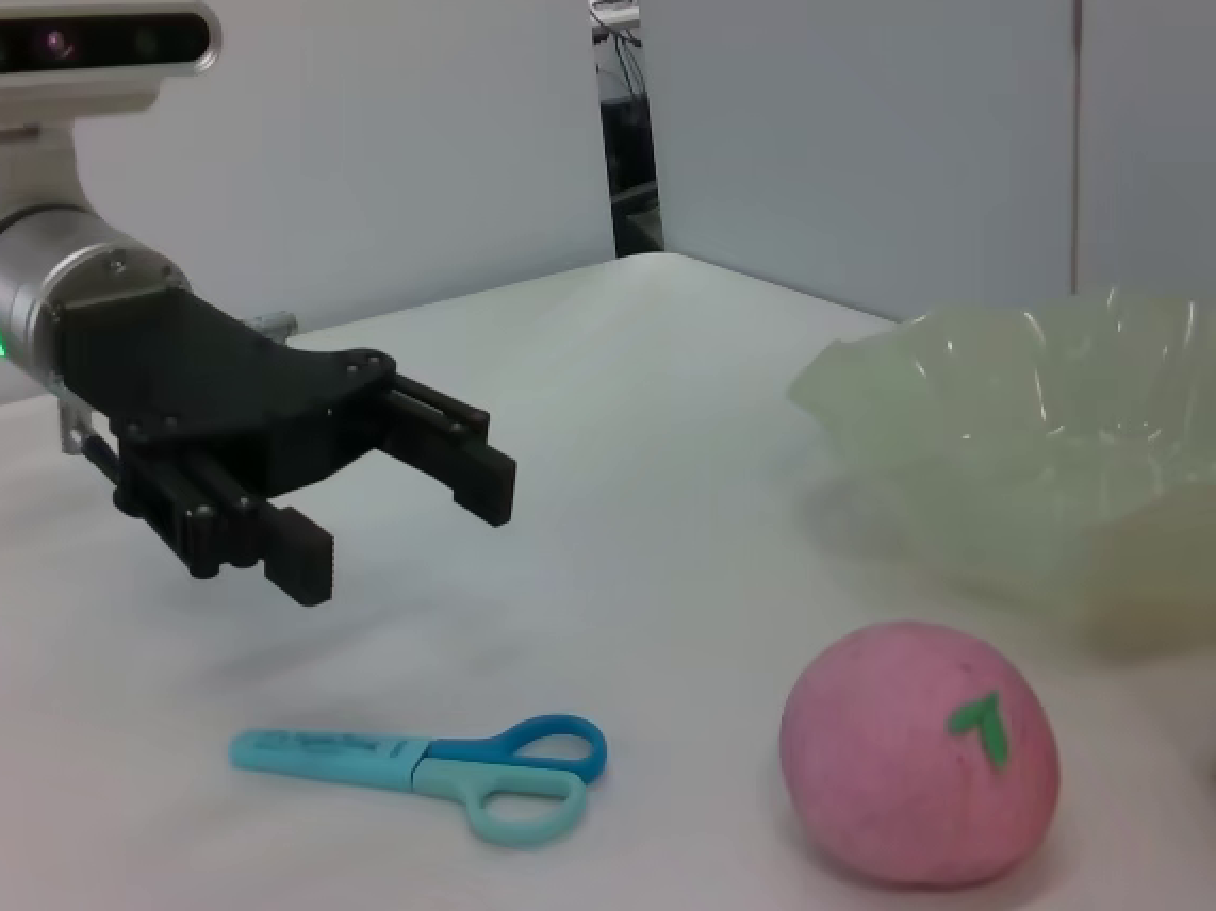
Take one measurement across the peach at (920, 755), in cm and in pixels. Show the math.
True size ≈ 6.5 cm
Edges: (780, 755), (1057, 755)
Size in pixels = 1057 - 780 = 277 px
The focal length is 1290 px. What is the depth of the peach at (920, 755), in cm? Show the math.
Distance from the camera = focal length × true size / size in pixels = 1290 × 6.5 / 277 = 30.3 cm
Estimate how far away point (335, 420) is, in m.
0.381
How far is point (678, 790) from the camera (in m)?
0.369
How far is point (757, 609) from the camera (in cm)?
45.9
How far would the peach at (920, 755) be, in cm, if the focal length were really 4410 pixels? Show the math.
Distance from the camera = focal length × true size / size in pixels = 4410 × 6.5 / 277 = 103.5 cm
